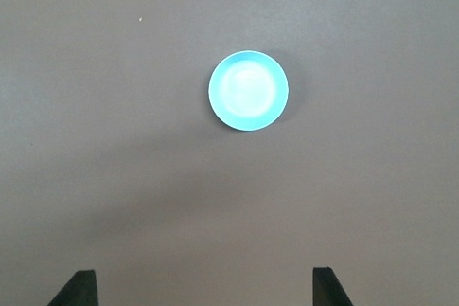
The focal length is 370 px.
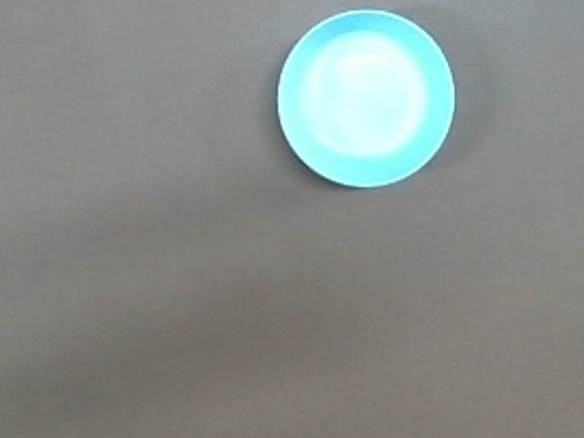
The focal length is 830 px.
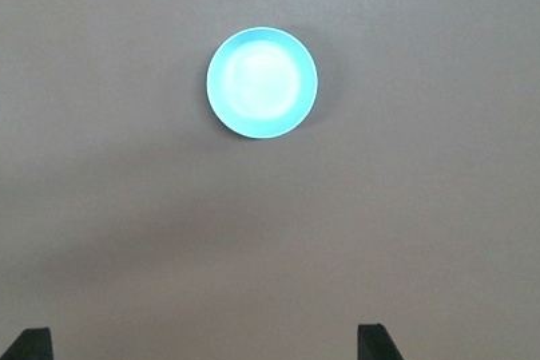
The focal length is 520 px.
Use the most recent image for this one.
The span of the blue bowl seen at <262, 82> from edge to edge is 13 cm.
